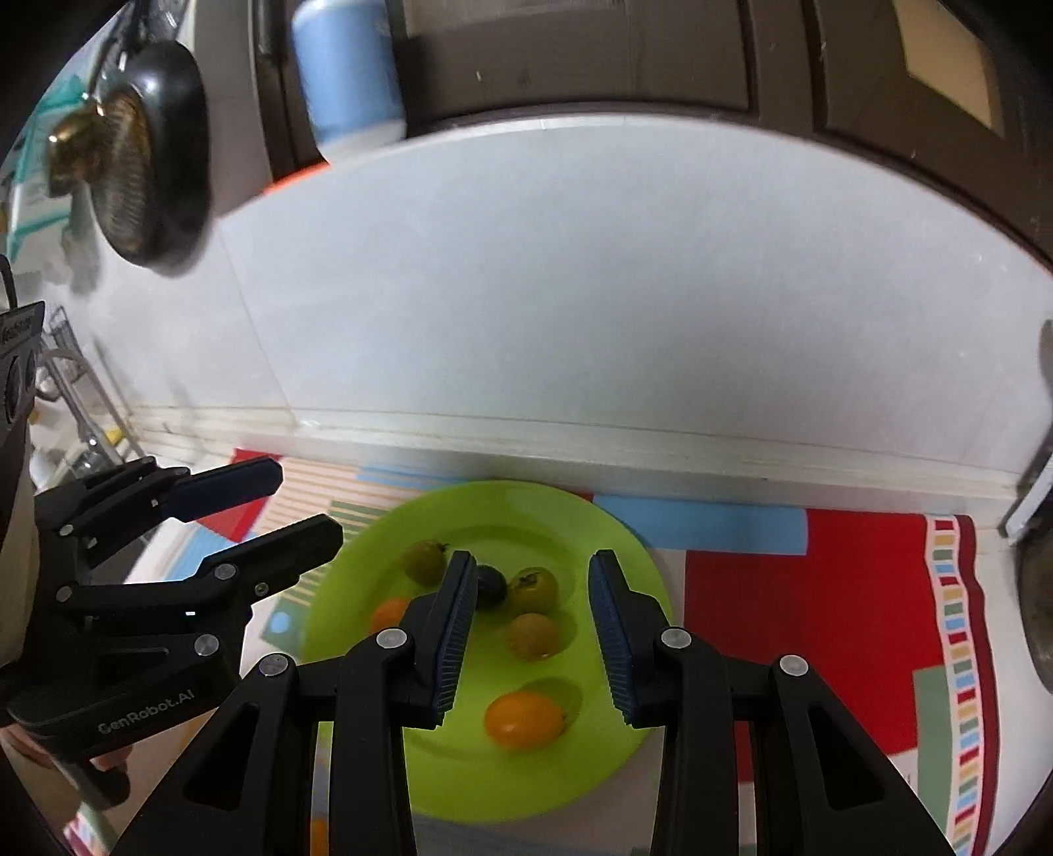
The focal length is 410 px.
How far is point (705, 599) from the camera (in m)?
0.220
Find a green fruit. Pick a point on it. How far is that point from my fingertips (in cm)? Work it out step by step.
Where the fingertips would meet: at (535, 564), depth ~ 12.9 cm
Green fruit: at (532, 590), depth ~ 21.2 cm
Forward = object depth - fingertip depth = 21.2 - 12.9 = 8.3 cm
Right of the fingertips ~ -0.1 cm
Down from the fingertips ~ 3.8 cm
Straight-line distance = sqrt(forward**2 + right**2 + down**2) = sqrt(8.3**2 + (-0.1)**2 + 3.8**2) = 9.1 cm
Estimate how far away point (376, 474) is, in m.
0.312
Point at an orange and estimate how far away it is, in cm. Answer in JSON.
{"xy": [520, 720], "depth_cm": 15.7}
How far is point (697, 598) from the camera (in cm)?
22.2
